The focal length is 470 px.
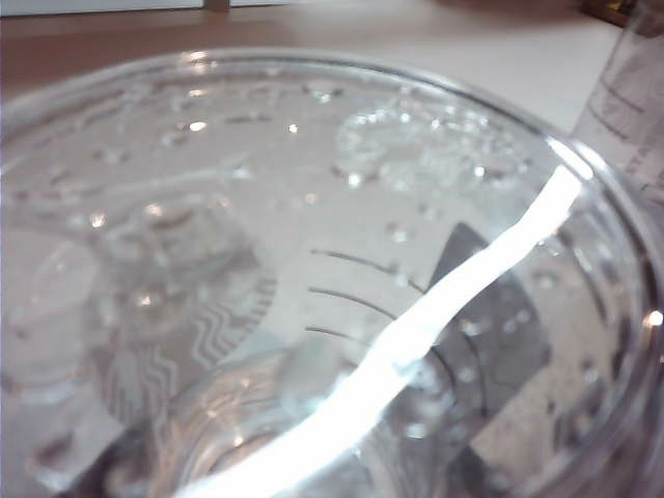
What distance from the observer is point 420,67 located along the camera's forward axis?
1.426 feet

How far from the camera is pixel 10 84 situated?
264 millimetres

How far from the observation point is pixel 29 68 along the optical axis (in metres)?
0.28

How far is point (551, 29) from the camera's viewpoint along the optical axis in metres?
0.67

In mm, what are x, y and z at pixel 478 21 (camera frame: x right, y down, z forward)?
(180, -298, 617)

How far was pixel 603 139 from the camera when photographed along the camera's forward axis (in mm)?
220

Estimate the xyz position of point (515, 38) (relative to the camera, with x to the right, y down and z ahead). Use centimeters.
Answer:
(21.6, -26.3, 58.8)

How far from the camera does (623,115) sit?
0.690 ft

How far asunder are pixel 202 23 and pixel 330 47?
4.33 inches

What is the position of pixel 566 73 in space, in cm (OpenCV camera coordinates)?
(25.3, -19.8, 53.0)

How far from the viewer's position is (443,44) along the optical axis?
508mm

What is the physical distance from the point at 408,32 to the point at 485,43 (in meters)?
0.10

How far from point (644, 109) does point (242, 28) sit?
32.5 centimetres

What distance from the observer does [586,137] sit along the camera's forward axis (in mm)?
228

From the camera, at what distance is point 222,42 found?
37.6 centimetres

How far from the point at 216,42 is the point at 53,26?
11.2cm

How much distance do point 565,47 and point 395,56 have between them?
1.001 feet

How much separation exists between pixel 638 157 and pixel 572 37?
0.55 m
